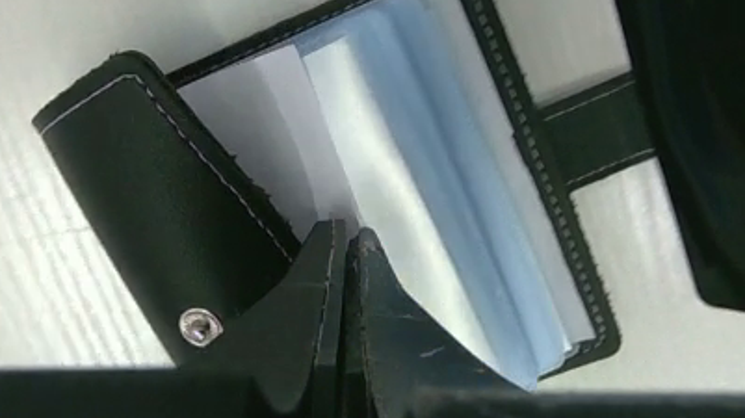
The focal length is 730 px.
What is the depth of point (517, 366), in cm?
16.3
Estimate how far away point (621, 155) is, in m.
0.17
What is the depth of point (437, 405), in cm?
3.3
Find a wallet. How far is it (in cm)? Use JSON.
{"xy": [379, 110], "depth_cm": 14.3}
